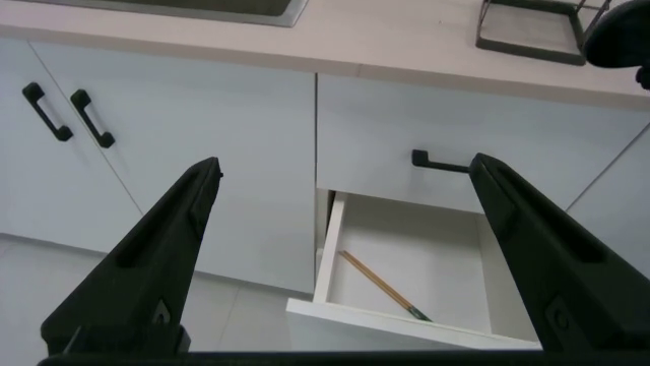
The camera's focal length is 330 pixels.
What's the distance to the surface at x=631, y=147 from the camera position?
36.7 centimeters
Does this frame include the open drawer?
yes
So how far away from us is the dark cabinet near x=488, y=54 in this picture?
I don't see a dark cabinet.
